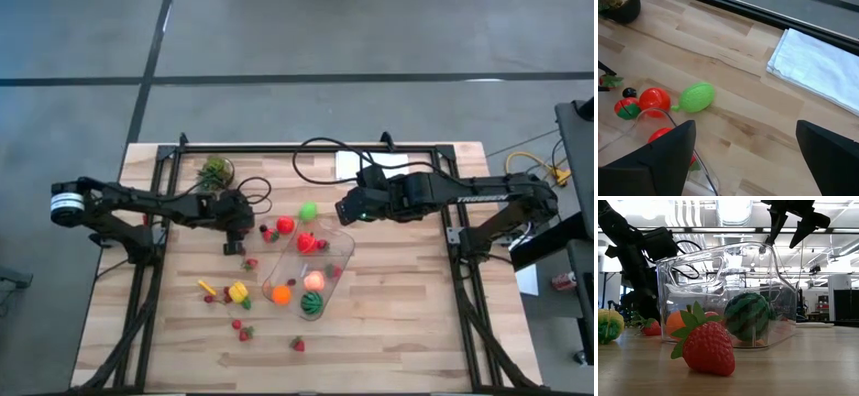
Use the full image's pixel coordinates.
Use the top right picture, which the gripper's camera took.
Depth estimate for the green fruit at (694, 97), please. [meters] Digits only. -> 0.314
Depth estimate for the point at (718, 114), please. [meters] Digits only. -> 0.345
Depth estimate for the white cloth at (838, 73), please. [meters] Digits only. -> 0.343
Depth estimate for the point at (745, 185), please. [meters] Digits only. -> 0.301
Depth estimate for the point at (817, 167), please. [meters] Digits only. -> 0.089
